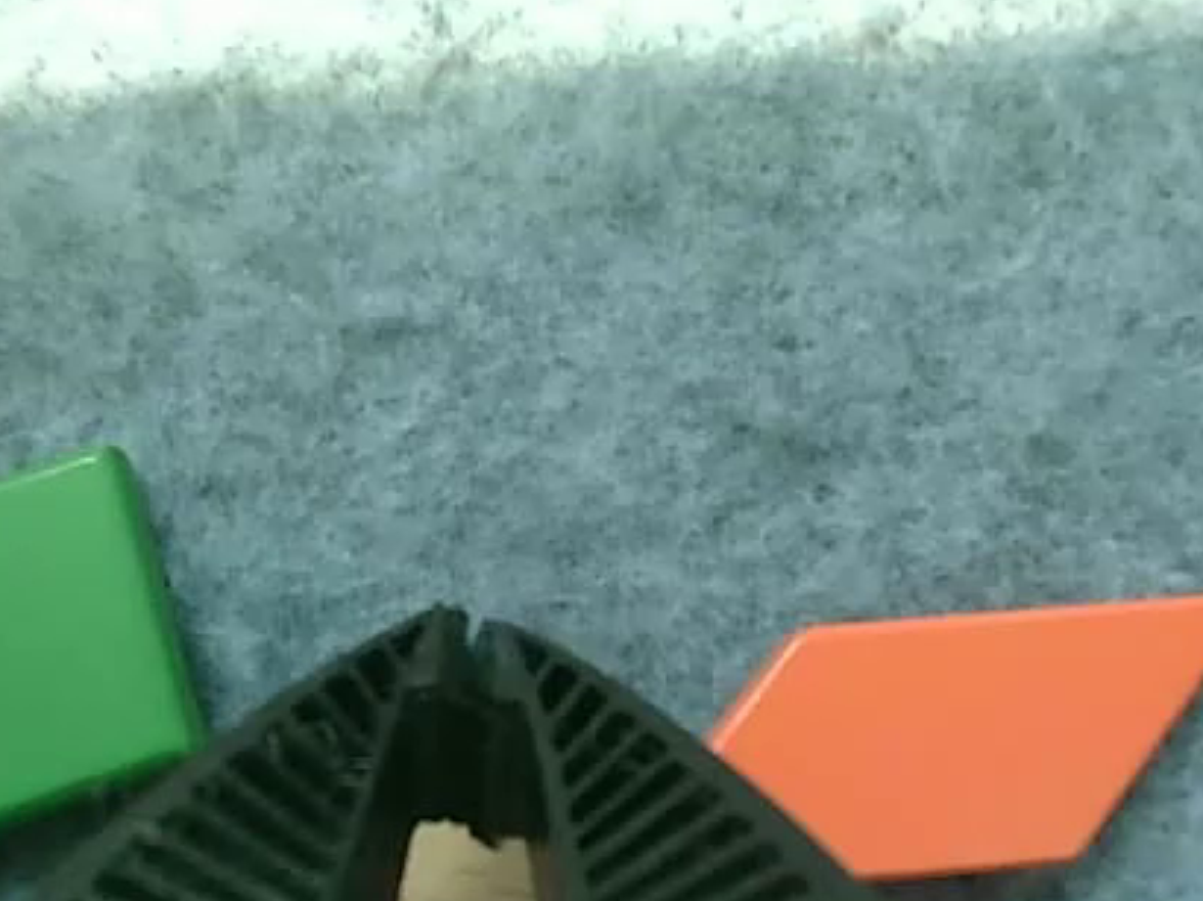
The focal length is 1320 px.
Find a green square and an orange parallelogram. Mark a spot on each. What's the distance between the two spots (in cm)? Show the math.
Green square: pixel (1, 647), depth ~ 13.7 cm
Orange parallelogram: pixel (981, 723), depth ~ 13.4 cm
Gap in the image plane ~ 10.0 cm
Depth gap = 13.7 - 13.4 = 0.3 cm
Straight-line distance = sqrt(gap in the image plane**2 + depth gap**2) = sqrt(10.0**2 + 0.3**2) = 10.0 cm
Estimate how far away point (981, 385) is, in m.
0.152
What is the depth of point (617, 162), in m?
0.160
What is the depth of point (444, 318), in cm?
15.5
